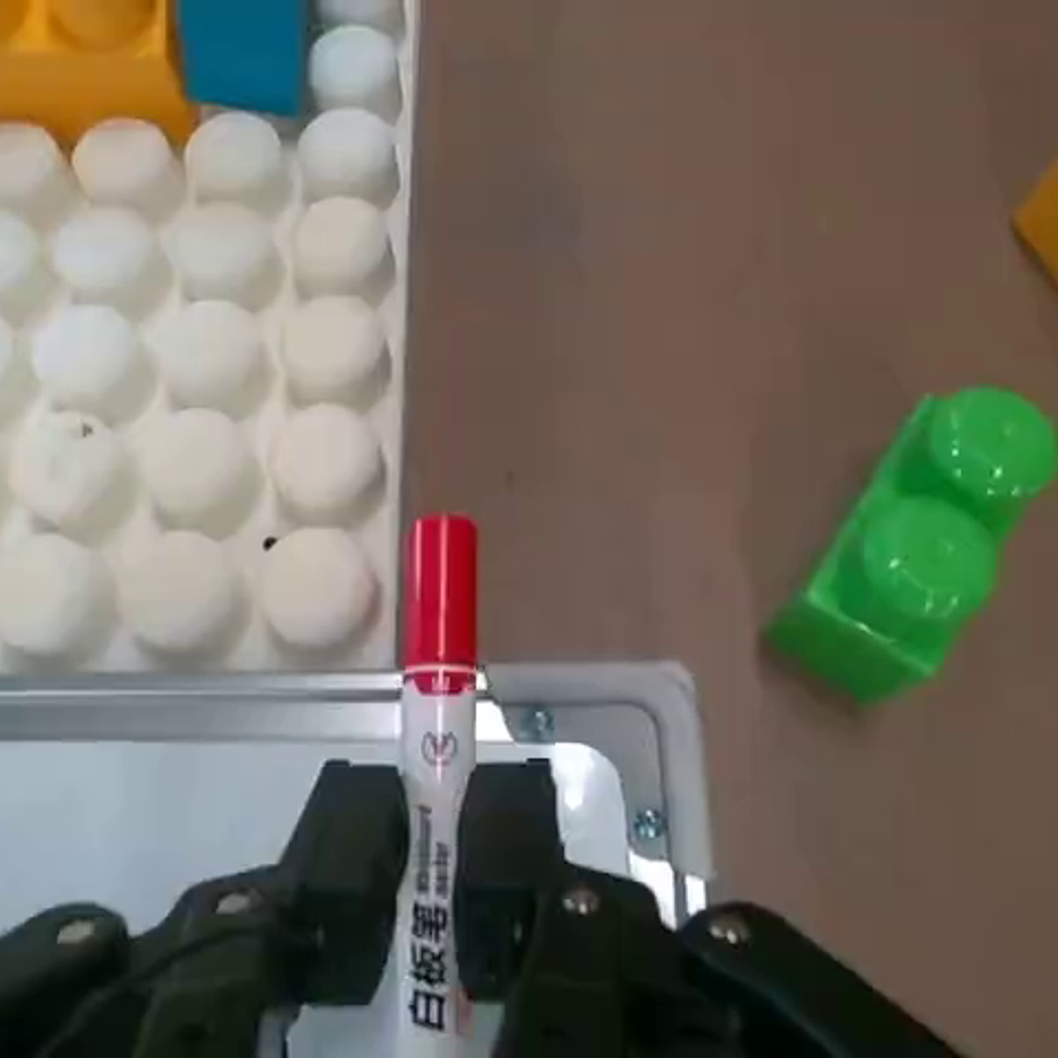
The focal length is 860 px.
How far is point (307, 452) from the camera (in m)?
0.199
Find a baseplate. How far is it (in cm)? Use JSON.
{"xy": [65, 444], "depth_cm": 20.1}
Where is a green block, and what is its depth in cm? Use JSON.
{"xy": [918, 543], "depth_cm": 16.9}
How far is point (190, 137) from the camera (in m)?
0.236
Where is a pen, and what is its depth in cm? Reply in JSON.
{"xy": [439, 726], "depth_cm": 13.5}
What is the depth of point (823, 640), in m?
0.198
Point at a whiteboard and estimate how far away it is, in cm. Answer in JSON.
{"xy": [42, 794], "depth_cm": 18.5}
